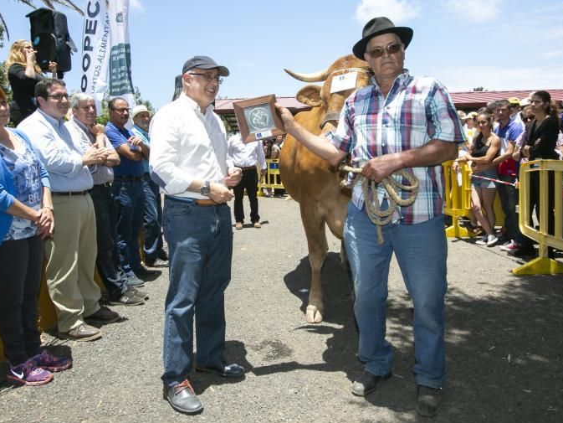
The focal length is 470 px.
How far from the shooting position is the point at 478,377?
3.17 metres

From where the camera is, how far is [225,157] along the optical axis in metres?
3.19

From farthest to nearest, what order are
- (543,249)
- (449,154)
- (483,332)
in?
(543,249)
(483,332)
(449,154)

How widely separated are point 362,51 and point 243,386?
232cm

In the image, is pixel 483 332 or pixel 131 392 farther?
pixel 483 332

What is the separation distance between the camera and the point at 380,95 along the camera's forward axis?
281 centimetres

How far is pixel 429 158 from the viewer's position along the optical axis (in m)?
2.61

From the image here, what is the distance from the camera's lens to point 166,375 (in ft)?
9.68

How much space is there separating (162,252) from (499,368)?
472cm

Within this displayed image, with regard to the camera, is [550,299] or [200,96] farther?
[550,299]

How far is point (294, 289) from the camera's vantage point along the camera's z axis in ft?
17.6

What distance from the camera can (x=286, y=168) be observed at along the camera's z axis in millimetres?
5498

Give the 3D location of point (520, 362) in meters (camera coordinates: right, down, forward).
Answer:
(1.73, 1.09, 3.36)

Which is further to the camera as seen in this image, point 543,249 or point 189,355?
point 543,249

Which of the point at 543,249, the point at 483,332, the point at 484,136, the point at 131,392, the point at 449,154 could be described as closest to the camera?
the point at 449,154

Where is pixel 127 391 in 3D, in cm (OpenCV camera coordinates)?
(-102, 119, 316)

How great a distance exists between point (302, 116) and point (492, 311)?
3.14 m

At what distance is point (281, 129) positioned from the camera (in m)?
2.95

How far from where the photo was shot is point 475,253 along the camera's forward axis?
266 inches

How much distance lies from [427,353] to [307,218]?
6.50 ft

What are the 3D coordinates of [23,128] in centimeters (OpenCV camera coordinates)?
(-202, -65, 374)

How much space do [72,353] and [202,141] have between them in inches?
83.6

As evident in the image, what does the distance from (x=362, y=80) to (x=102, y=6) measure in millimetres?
4353
